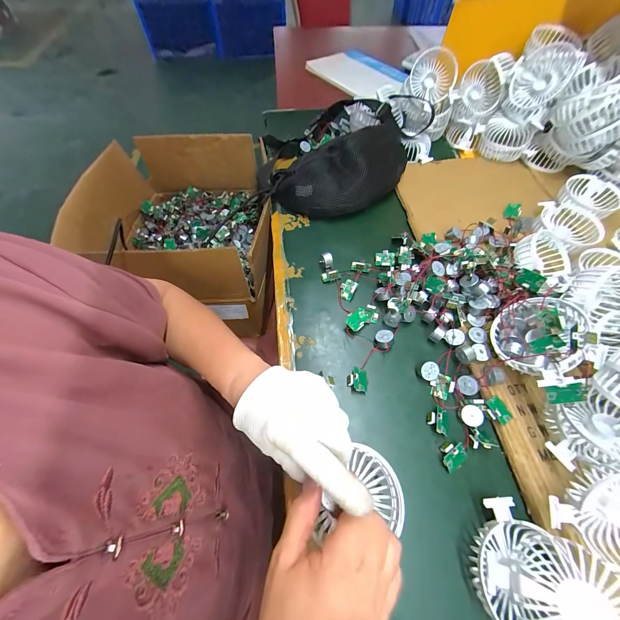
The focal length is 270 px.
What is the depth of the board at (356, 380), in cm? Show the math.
Edges: (357, 367), (357, 392)
True size ≈ 3.2 cm
Apparent size = 392 - 367 = 25 px
Distance from the camera = focal length × true size / apparent size = 270 × 3.2 / 25 = 34.6 cm
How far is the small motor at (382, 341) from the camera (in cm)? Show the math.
Edges: (383, 329), (383, 351)
True size ≈ 3.0 cm
Apparent size = 351 - 329 = 22 px
Distance from the camera = focal length × true size / apparent size = 270 × 3.0 / 22 = 36.8 cm
